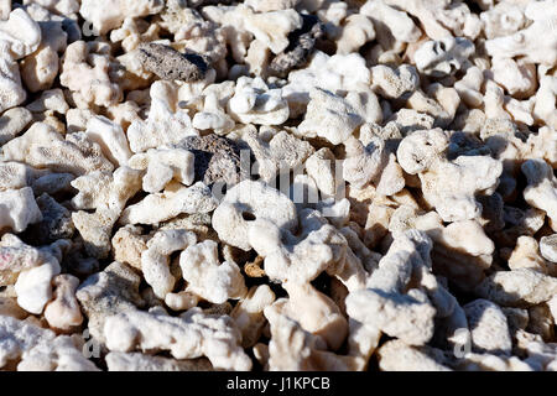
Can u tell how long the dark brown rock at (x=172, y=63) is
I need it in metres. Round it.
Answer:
Approximately 0.03 m
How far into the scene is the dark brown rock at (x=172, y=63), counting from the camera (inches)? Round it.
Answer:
Approximately 15 in
